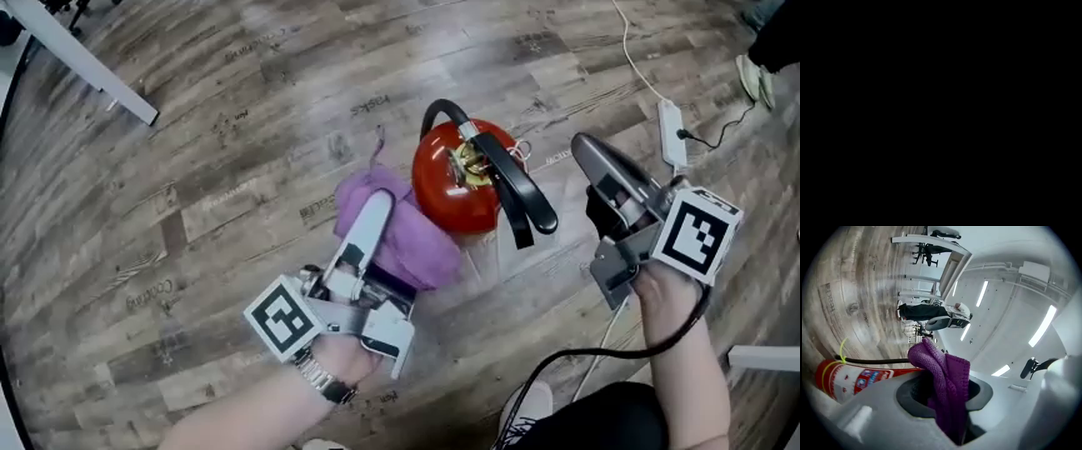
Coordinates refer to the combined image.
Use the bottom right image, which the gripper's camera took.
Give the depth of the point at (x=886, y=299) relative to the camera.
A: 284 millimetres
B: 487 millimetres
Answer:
B
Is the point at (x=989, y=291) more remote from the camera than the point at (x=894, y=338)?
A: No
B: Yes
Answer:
B
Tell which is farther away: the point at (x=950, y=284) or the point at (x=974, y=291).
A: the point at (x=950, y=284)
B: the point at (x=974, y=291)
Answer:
B
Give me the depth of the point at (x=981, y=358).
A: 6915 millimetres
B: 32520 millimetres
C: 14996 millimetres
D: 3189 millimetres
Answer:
D
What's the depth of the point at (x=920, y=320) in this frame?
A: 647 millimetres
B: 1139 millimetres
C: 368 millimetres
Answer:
B
